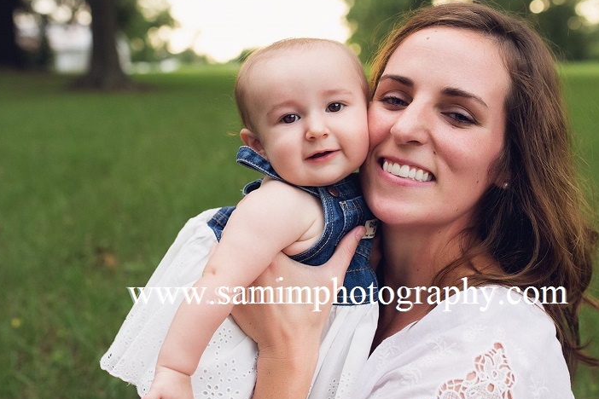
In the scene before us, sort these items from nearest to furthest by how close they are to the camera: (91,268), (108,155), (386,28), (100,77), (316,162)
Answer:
1. (316,162)
2. (386,28)
3. (91,268)
4. (108,155)
5. (100,77)

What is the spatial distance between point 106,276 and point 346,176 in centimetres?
271

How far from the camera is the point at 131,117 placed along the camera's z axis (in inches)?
427

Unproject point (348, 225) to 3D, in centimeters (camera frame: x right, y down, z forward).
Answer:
(13, 7, 176)

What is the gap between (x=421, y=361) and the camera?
1.40 m

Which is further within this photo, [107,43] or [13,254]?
[107,43]

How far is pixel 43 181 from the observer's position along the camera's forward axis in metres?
6.19

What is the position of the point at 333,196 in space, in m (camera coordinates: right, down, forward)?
(0.09, -0.01, 1.76)

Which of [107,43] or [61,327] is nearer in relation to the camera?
[61,327]

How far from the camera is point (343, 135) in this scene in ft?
5.61

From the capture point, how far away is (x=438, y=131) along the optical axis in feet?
5.43

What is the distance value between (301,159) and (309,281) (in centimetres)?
31

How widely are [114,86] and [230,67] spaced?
15146mm

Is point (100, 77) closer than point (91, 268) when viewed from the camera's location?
No

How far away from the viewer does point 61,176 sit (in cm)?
635

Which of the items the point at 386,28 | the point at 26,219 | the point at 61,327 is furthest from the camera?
the point at 26,219

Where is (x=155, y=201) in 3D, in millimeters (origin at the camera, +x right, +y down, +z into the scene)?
(-1149, 15, 5423)

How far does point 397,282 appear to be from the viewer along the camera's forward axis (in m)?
1.99

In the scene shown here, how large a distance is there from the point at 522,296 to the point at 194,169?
5.30 metres

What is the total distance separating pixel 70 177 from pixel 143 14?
180 feet

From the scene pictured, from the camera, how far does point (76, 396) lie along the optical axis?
2.92 m

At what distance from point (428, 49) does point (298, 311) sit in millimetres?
741

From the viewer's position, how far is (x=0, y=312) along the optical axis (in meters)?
3.68
